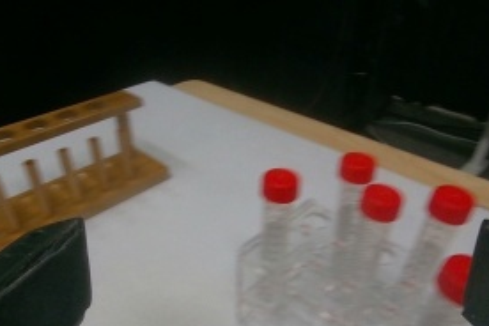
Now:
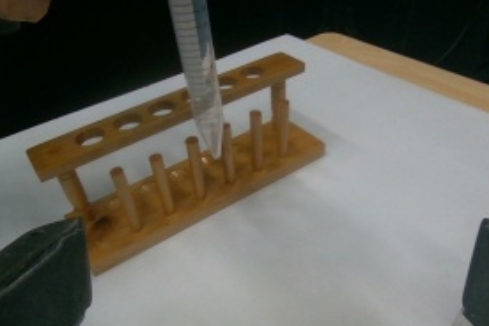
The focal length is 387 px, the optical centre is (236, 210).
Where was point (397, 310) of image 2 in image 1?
[213, 294]
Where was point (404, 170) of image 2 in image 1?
[236, 186]
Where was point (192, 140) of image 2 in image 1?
[29, 162]
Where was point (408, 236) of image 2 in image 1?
[231, 236]
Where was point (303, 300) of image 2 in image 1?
[135, 295]
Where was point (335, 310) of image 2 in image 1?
[161, 300]
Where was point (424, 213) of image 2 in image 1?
[246, 218]
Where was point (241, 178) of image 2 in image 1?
[89, 198]
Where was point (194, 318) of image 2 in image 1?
hidden
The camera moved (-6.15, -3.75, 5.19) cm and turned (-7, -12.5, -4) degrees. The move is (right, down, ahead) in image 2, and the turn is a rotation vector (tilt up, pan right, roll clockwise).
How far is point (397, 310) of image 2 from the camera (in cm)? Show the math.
In image 1: (213, 294)
Lens distortion: small
Without the rotation = (213, 294) rotated by (7, 12.5, 4) degrees = (294, 247)
Disparity in x = 294 − 397 = -103 px
Pixels from centre = 294 − 236 = 58 px
Depth = (focal length × move right − pixels from centre × move ahead) ÷ disparity = (387 × (-6.15) − 58 × 5.19) ÷ (-103) = (-2380.05 − 301.02) ÷ (-103) = -2681.07 ÷ (-103) = 26.0 cm
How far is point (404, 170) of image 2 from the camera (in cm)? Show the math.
In image 1: (236, 186)
Lens distortion: small
Without the rotation = (236, 186) rotated by (7, 12.5, 4) degrees = (326, 140)
Disparity in x = 326 − 404 = -78 px
Pixels from centre = 326 − 236 = 90 px
Depth = (focal length × move right − pixels from centre × move ahead) ÷ disparity = (387 × (-6.15) − 90 × 5.19) ÷ (-78) = (-2380.05 − 467.1) ÷ (-78) = -2847.15 ÷ (-78) = 36.5 cm
